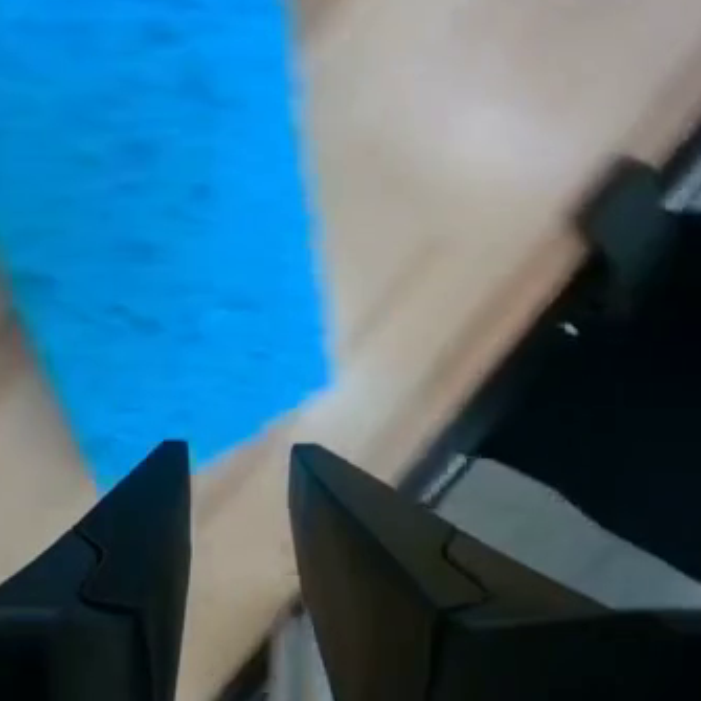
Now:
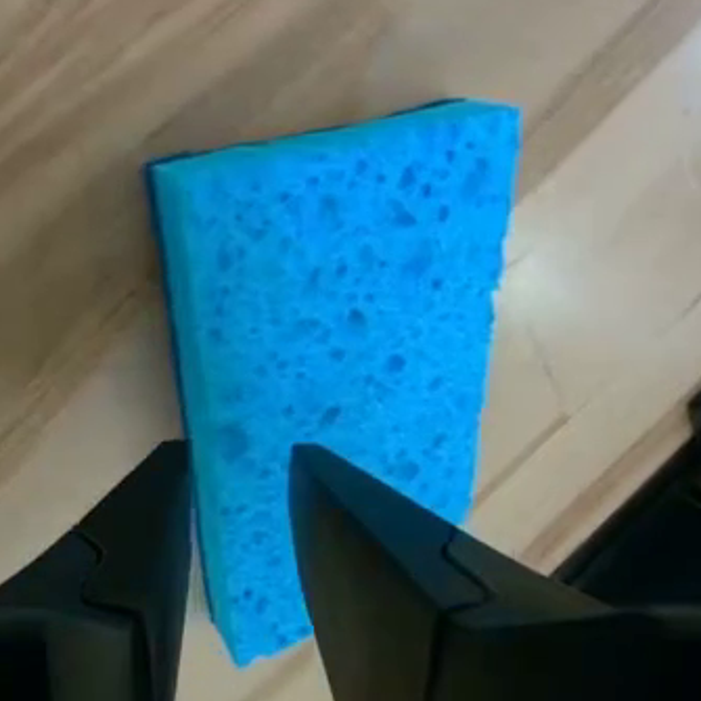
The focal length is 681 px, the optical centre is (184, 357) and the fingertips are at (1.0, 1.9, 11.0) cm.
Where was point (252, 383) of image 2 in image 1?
[51, 225]
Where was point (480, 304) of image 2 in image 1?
[290, 125]
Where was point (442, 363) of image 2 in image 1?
[261, 192]
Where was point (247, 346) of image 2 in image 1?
[34, 188]
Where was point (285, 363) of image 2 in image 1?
[82, 202]
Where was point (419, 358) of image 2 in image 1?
[233, 189]
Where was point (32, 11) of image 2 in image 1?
out of view
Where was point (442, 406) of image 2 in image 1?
[275, 237]
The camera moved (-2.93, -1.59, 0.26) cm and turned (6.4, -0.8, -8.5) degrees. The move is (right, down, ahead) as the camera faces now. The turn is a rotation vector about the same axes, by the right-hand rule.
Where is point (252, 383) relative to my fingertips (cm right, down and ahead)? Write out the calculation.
In image 1: (51, 225)
Lens distortion: small
Without the rotation = (51, 225) rotated by (-6.4, 0.8, 8.5) degrees = (78, 285)
Parallax in x = 78 - 252 = -174 px
Pixels from centre = 78 - 184 = -106 px
Depth = (focal length × move right - pixels from centre × move ahead) / parallax = (681 × (-2.93) - (-106) × 0.26) / (-174) = (-1995.33 - (-27.56)) / (-174) = -1967.77 / (-174) = 11.3 cm
Right of the camera = (x - centre x) × depth / focal length = (252 - 184) × 11.3 / 681 = 1.1 cm
Down from the camera = (y - centre y) × depth / focal length = (383 - 357) × 11.3 / 681 = 0.4 cm
Offset = (right, down, depth) - fingertips = (1.1, 0.4, 11.3) - (1.0, 1.9, 11.0) = (0.1, -1.5, 0.3) cm
Between the fingers? maybe
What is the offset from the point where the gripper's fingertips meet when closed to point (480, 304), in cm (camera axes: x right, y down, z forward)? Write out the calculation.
In image 1: (290, 125)
Lens distortion: small
Without the rotation = (290, 125) rotated by (-6.4, 0.8, 8.5) degrees = (323, 225)
Parallax in x = 323 - 480 = -157 px
Pixels from centre = 323 - 184 = 139 px
Depth = (focal length × move right - pixels from centre × move ahead) / parallax = (681 × (-2.93) - 139 × 0.26) / (-157) = (-1995.33 - 36.14) / (-157) = -2031.47 / (-157) = 12.9 cm
Right of the camera = (x - centre x) × depth / focal length = (480 - 184) × 12.9 / 681 = 5.6 cm
Down from the camera = (y - centre y) × depth / focal length = (304 - 357) × 12.9 / 681 = -1.0 cm
Offset = (right, down, depth) - fingertips = (5.6, -1.0, 12.9) - (1.0, 1.9, 11.0) = (4.6, -2.9, 1.9) cm
Between the fingers? no
